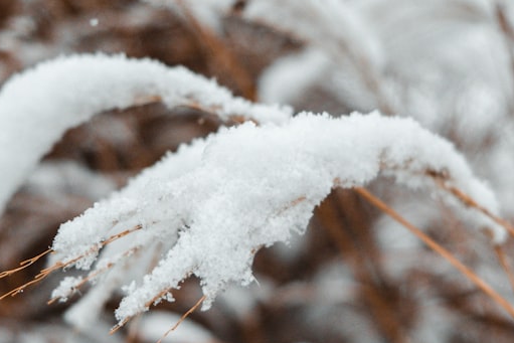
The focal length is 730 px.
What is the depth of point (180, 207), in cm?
34.5
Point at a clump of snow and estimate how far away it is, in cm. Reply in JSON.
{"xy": [254, 197], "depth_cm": 33.3}
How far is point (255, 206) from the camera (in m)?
0.34
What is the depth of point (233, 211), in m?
0.33
